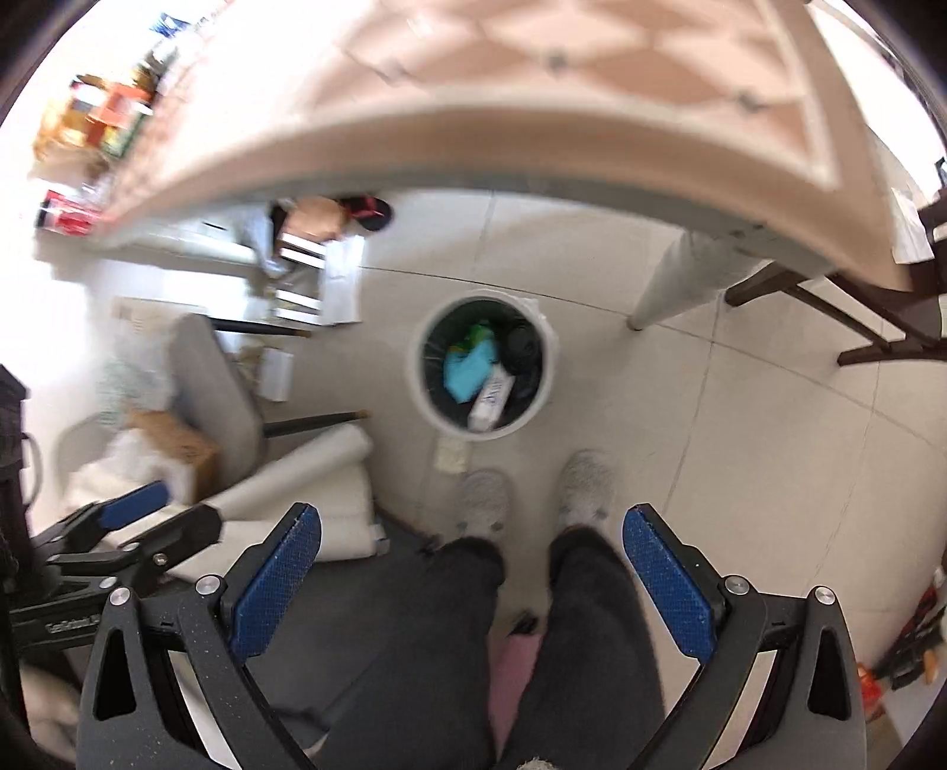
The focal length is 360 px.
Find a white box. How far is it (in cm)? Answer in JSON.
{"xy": [491, 398], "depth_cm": 57.8}
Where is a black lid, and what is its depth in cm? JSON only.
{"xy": [525, 350], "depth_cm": 60.4}
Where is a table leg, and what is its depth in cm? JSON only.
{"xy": [680, 278], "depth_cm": 31.4}
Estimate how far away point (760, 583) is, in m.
0.648
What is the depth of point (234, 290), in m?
0.954
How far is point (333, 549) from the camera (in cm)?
67.3
